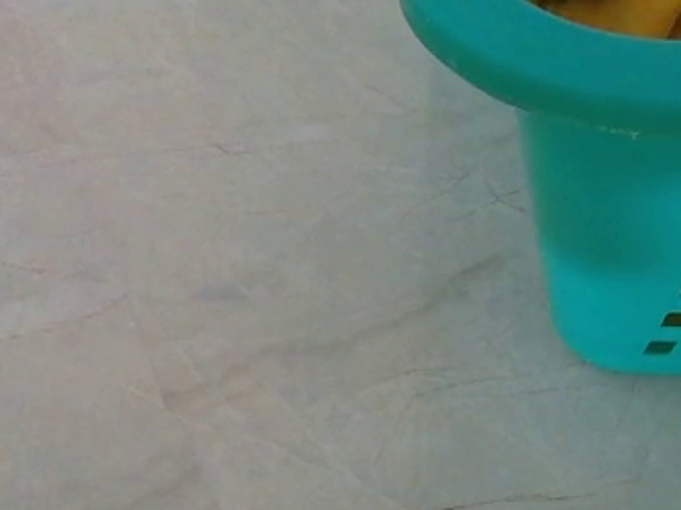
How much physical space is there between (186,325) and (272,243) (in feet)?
0.115

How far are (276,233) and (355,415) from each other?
0.065 metres

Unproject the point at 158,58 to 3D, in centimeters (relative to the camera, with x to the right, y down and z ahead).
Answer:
(-6.6, -7.1, 29.5)

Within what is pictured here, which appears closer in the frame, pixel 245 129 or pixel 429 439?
pixel 429 439

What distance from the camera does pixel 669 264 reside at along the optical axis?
14.0 centimetres

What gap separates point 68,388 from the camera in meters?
0.196

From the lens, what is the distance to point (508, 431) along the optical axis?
180 millimetres

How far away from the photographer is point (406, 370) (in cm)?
19.3

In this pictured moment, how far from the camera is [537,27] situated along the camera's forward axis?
101mm

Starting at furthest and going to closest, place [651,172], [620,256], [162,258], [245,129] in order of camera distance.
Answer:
[245,129], [162,258], [620,256], [651,172]

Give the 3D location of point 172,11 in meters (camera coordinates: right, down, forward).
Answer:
(-0.066, -0.094, 0.317)

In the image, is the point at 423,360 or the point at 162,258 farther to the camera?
the point at 162,258

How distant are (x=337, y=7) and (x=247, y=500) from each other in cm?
20.1

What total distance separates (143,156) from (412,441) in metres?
0.133

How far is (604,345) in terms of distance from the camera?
0.175 m

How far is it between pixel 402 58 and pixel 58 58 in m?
0.128

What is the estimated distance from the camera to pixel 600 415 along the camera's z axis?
0.181m

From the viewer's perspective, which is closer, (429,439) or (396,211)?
(429,439)

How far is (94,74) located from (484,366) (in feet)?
0.598

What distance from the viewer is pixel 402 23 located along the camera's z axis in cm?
29.8

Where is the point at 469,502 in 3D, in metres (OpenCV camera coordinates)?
(0.028, 0.053, 0.168)

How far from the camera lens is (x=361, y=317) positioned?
0.673 feet

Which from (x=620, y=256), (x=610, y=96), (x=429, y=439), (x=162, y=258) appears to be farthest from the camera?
(x=162, y=258)
